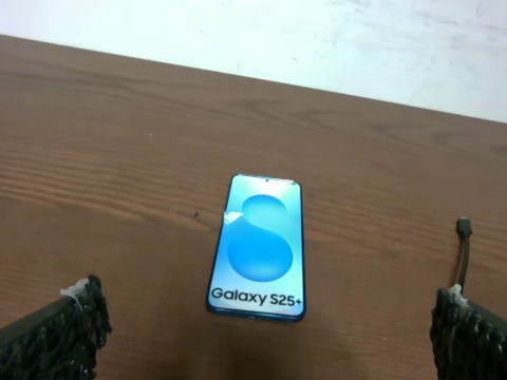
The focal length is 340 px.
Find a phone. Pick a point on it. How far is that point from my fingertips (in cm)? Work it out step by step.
Where the fingertips would meet: pixel (269, 311), depth ≈ 9.5 cm
Phone: pixel (257, 278), depth ≈ 27.1 cm
Forward = object depth - fingertip depth = 27.1 - 9.5 = 17.6 cm
Right of the fingertips ≈ -1.2 cm
Down from the fingertips ≈ 3.6 cm
Distance = sqrt(forward^2 + right^2 + down^2) = sqrt(17.6^2 + (-1.2)^2 + 3.6^2) = 18.0 cm
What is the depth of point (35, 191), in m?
0.31
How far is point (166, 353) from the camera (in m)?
0.23
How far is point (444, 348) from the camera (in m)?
0.09
